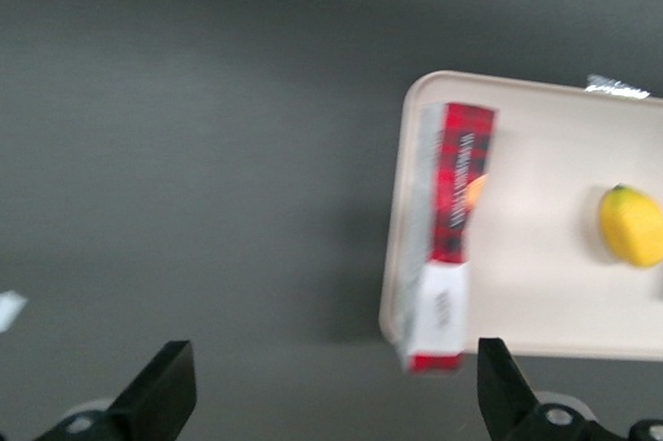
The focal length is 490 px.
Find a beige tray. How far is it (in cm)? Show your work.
Pixel: (553, 293)
Edge pixels: (552, 355), (583, 90)
Span in pixels = sqrt((583 - 552)**2 + (355 - 90)**2) = 267 px
Real span ~ 27.2 cm
Depth = focal length * real span / span in pixels = 490 * 27.2 / 267 = 49.9 cm
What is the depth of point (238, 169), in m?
0.443
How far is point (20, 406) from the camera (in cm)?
43.8
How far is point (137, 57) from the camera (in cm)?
42.3
